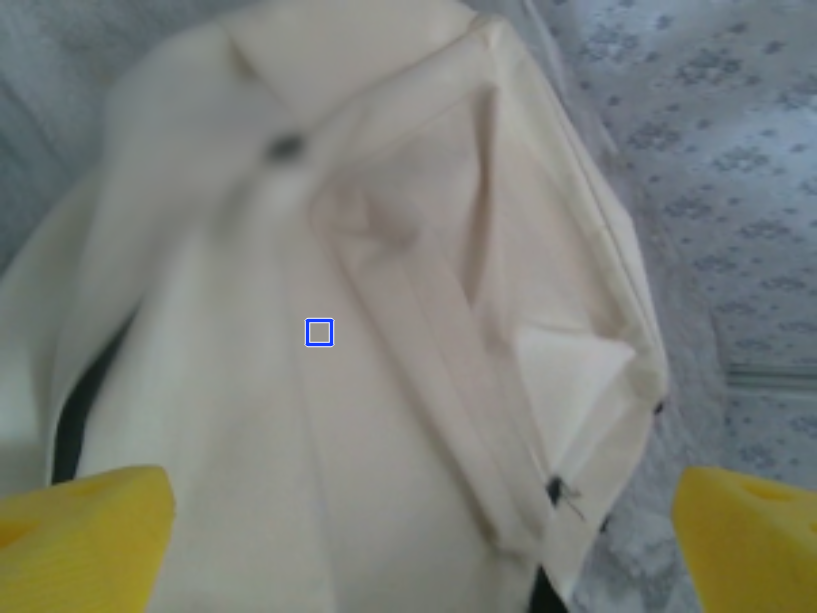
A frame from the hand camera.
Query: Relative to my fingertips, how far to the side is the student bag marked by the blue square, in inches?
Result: 1.8 inches to the left
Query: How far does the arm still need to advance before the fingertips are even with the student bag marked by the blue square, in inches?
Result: Approx. 5.0 inches
